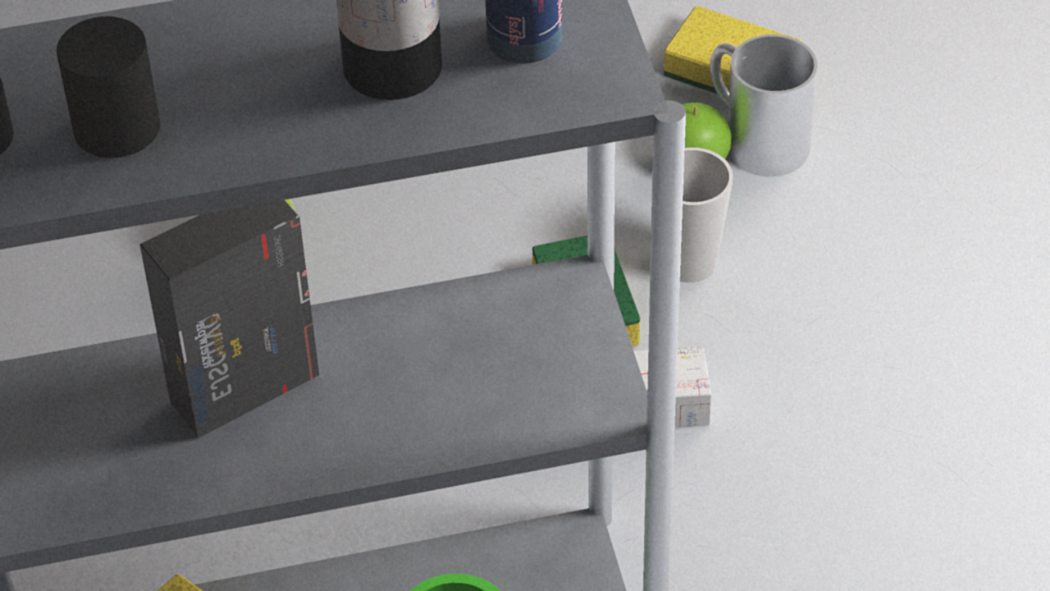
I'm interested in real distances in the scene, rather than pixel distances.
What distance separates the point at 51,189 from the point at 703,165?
0.856 meters

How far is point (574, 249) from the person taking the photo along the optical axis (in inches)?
89.14

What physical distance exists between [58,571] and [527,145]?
2.427 feet

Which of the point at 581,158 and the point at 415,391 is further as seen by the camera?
the point at 581,158

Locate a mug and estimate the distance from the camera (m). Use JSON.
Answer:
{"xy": [768, 102], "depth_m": 2.297}

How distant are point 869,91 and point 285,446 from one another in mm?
881

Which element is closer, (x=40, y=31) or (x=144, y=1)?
(x=40, y=31)

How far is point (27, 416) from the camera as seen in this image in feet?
5.857

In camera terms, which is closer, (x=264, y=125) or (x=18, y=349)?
(x=264, y=125)

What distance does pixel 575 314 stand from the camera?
1837mm

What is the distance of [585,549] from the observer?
207.3cm

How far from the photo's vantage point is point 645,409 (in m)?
1.778

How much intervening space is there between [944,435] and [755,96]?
0.353 metres

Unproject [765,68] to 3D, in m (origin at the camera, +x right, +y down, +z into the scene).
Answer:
(0.219, -0.206, 2.367)

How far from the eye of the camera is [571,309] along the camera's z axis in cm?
184.0

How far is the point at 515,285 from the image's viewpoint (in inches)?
73.08

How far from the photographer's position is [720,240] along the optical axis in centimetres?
226.2

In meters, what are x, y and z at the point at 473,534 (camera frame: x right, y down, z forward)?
(-0.041, 0.192, 2.085)

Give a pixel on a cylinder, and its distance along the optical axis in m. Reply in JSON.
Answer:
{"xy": [108, 86], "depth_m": 1.481}
